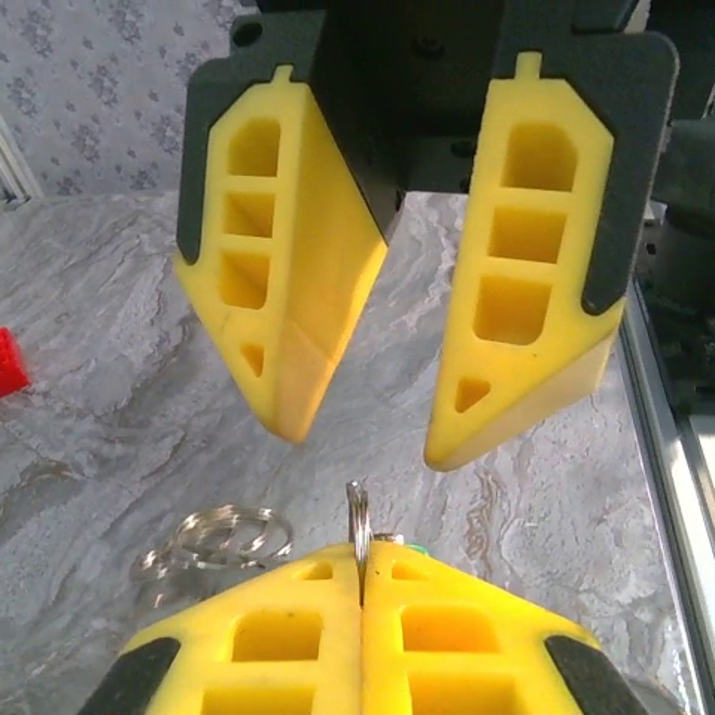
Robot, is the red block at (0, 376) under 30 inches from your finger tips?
yep

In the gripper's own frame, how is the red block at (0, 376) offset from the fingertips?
left 10.3 inches, down 4.9 inches and forward 12.1 inches

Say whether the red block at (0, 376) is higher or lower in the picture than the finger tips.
higher

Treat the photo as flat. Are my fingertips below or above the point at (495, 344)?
below

